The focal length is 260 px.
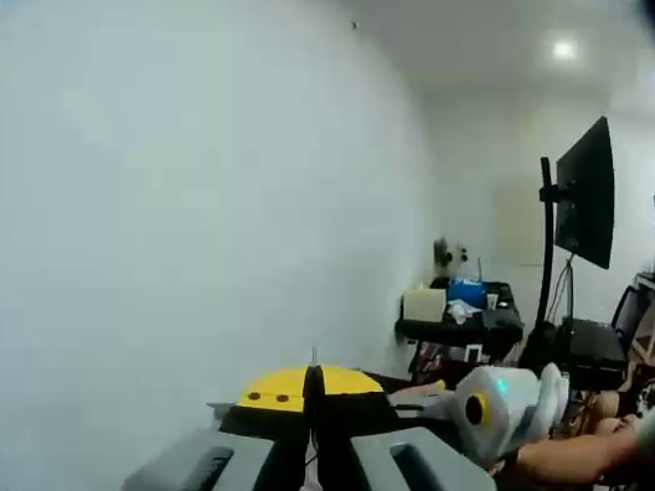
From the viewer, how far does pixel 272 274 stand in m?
0.598

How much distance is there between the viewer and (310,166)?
2.368ft

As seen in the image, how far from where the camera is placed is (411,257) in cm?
148.6

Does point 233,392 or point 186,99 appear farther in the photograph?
point 233,392

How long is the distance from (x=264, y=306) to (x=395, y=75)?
168.6 cm

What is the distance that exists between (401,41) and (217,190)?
1.710 metres

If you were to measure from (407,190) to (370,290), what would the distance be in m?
0.719

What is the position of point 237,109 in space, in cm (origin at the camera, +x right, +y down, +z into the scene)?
(-19.5, -30.5, 50.4)

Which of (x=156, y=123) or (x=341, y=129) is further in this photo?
(x=341, y=129)

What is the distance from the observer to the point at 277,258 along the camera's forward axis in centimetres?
61.4

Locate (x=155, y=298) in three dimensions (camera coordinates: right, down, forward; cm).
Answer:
(-28.4, 8.8, 36.1)

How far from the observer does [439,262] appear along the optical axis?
2196 millimetres

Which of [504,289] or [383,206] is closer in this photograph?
[383,206]

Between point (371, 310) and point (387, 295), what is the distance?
171 mm

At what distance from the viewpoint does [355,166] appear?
941mm

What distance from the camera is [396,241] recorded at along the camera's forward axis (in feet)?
4.179

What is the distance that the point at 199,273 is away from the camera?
0.439 meters

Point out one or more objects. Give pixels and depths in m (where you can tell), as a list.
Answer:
- cluttered desk (459, 322): 1.195 m
- bare white wall (151, 199): 0.356 m
- stand (547, 248)
